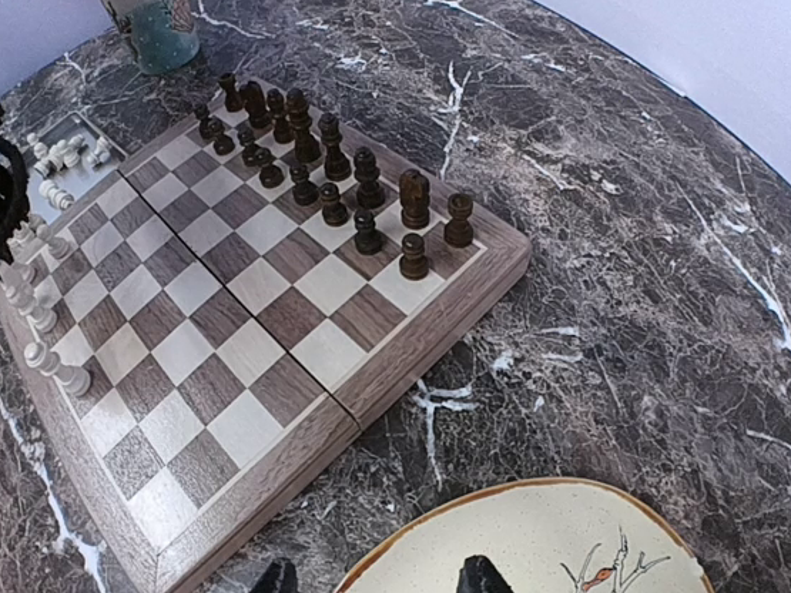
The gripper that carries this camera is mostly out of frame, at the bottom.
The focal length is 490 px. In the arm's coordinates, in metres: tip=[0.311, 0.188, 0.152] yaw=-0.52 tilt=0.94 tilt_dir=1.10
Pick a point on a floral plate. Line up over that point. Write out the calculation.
Floral plate: at (547, 588)
Spot straight below the gripper: (399, 574)
Offset right in the image ≈ 0.070 m
Offset up in the image ≈ -0.012 m
Image right, in the arm's axes = (cos(yaw), sin(yaw)) = (cos(-0.52), sin(-0.52)) = (0.868, -0.497)
Image up, in the arm's axes = (-sin(yaw), cos(yaw)) = (0.497, 0.868)
Move = offset right * image right + offset up * image up = 0.070 * (0.868, -0.497) + (-0.012) * (0.497, 0.868) = (0.055, -0.045) m
New position = tip + move = (0.311, 0.188) + (0.055, -0.045) = (0.366, 0.143) m
Length of the move = sqrt(0.055^2 + (-0.045)^2) = 0.071 m
Lined up before moving (within 0.02 m)? 0.071 >= 0.02, so no
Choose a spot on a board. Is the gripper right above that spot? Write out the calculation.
Board: at (262, 295)
Spot straight below the gripper: (399, 574)
Offset right in the image ≈ -0.073 m
Offset up in the image ≈ 0.147 m
Image right, in the arm's axes = (cos(yaw), sin(yaw)) = (cos(-0.52), sin(-0.52)) = (0.868, -0.497)
Image up, in the arm's axes = (-sin(yaw), cos(yaw)) = (0.497, 0.868)
Move = offset right * image right + offset up * image up = -0.073 * (0.868, -0.497) + 0.147 * (0.497, 0.868) = (0.010, 0.164) m
New position = tip + move = (0.311, 0.188) + (0.010, 0.164) = (0.321, 0.352) m
Length of the move = sqrt(0.010^2 + 0.164^2) = 0.164 m
Lined up (within 0.02 m)? 0.164 >= 0.02, so no
